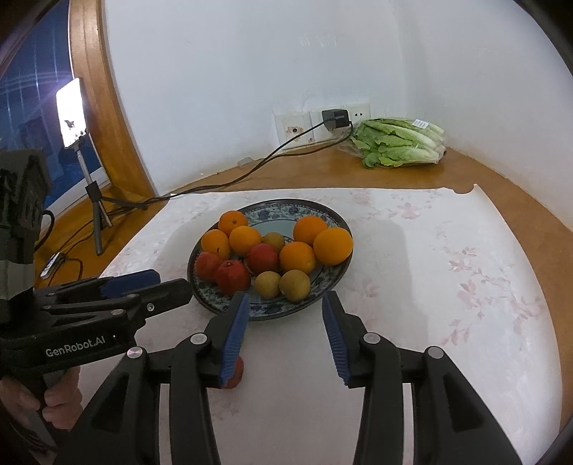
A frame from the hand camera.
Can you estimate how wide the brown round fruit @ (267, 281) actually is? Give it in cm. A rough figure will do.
2 cm

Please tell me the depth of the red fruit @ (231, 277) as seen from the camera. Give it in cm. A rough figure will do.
18 cm

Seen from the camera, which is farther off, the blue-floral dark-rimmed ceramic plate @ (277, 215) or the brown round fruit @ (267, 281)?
the blue-floral dark-rimmed ceramic plate

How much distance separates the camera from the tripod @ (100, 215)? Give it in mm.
366 mm

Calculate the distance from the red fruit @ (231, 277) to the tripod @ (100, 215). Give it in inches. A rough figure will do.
17 in

